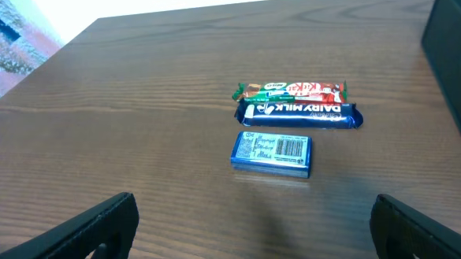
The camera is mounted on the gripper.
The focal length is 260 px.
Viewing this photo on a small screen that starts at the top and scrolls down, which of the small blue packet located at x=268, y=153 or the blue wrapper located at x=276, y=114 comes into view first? the blue wrapper
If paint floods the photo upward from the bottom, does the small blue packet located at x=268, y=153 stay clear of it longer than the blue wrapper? no
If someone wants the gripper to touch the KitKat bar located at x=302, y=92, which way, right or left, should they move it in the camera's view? right
